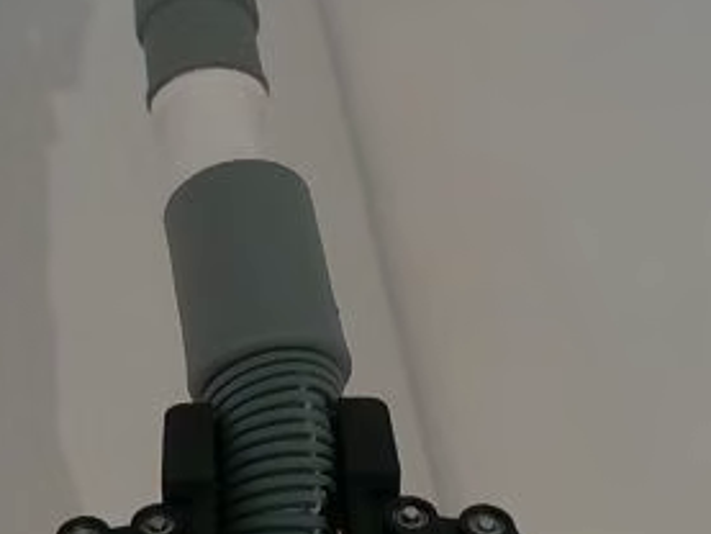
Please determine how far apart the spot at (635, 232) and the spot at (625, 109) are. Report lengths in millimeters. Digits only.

65

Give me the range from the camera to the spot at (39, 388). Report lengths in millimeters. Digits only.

325

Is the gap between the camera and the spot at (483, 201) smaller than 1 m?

Yes

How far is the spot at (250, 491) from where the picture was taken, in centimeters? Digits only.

16.0

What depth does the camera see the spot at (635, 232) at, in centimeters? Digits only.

51.4

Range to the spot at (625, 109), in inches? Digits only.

20.9

